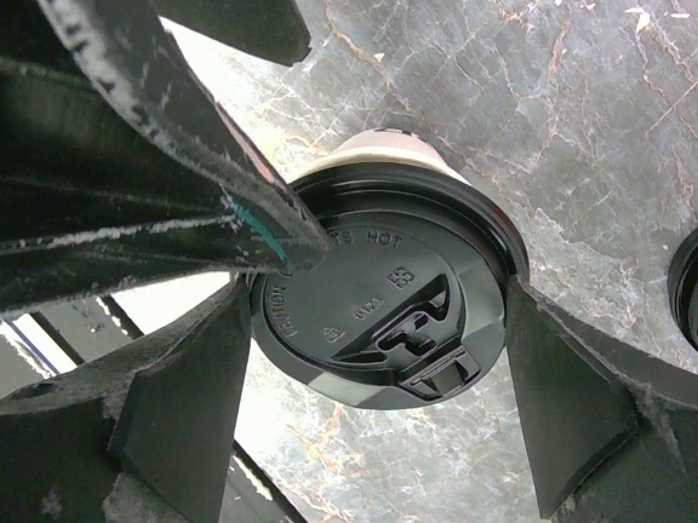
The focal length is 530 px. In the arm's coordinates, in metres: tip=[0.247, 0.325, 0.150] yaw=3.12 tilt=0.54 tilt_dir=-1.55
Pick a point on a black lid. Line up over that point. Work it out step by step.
Black lid: pixel (378, 326)
Where the gripper would land: (380, 288)
Gap right in the picture ≈ -0.001 m
Gap up in the picture ≈ -0.014 m
Picture right, in the arm's axes = (cos(yaw), sin(yaw)) = (cos(3.12), sin(3.12)) = (-1.000, 0.022)
Picture up, in the arm's axes = (-sin(yaw), cos(yaw)) = (-0.022, -1.000)
Move = gap right × picture right + gap up × picture up = -0.001 × (-1.000, 0.022) + (-0.014) × (-0.022, -1.000) = (0.001, 0.014) m
Target = tip + move = (0.247, 0.325) + (0.001, 0.014) = (0.248, 0.339) m
Distance to move = √(0.001² + 0.014²) = 0.014 m
Lined up before the move (within 0.02 m)? 0.014 < 0.02, so yes
